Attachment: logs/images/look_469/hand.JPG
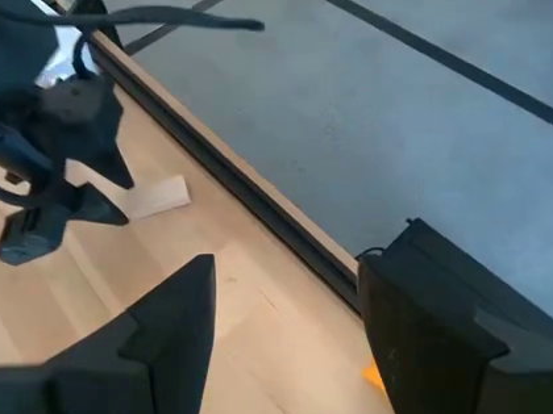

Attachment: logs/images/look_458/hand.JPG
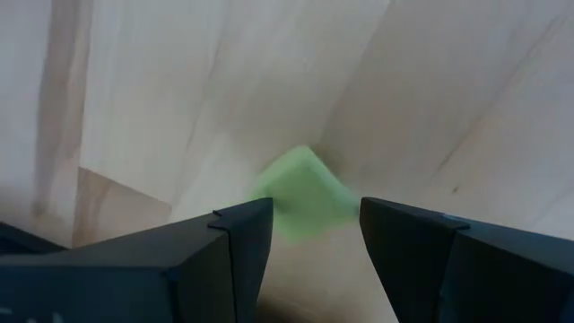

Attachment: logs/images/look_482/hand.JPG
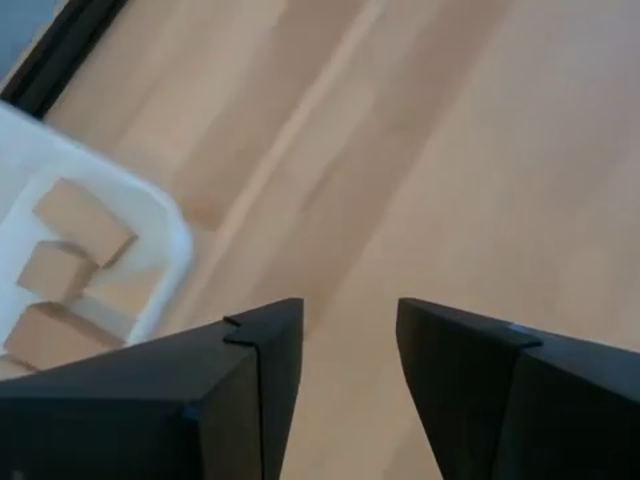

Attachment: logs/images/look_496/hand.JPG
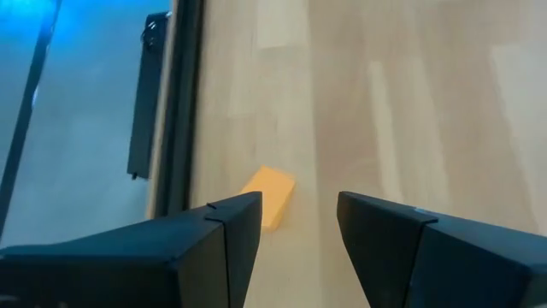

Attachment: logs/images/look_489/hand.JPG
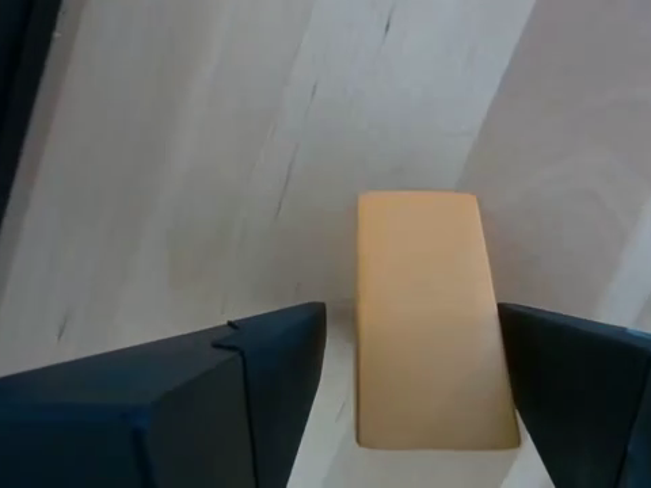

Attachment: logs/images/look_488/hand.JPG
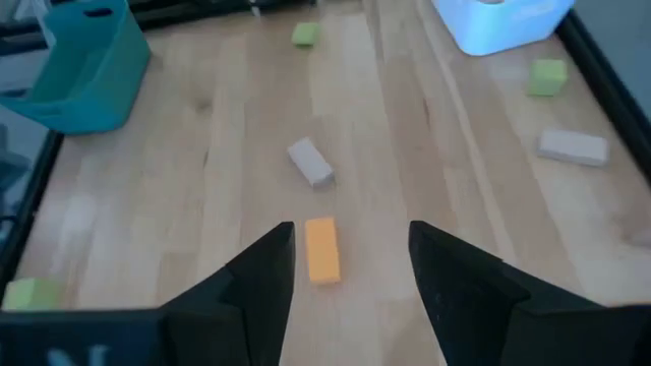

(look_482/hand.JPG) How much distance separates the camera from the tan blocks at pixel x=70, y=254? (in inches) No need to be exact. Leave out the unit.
10
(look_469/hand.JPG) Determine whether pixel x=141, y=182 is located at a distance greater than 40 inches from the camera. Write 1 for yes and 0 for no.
0
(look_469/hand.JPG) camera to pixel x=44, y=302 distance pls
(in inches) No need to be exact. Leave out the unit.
15
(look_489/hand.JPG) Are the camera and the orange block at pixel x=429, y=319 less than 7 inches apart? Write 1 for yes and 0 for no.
1
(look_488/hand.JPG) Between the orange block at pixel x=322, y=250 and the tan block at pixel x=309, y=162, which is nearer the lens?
orange block
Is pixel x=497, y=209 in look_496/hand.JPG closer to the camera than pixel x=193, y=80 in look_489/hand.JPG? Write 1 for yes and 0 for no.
0
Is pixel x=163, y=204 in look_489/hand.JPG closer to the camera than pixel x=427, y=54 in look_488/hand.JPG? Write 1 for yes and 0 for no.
1
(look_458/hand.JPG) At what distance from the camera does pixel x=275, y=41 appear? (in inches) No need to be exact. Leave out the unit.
4
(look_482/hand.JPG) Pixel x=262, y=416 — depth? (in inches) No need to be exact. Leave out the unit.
3
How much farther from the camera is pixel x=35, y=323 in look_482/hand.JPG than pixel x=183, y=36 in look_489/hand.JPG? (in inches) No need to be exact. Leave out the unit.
6
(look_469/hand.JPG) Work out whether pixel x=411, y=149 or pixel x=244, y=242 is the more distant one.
pixel x=411, y=149
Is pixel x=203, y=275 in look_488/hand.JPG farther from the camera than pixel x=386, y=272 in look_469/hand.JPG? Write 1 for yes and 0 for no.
1
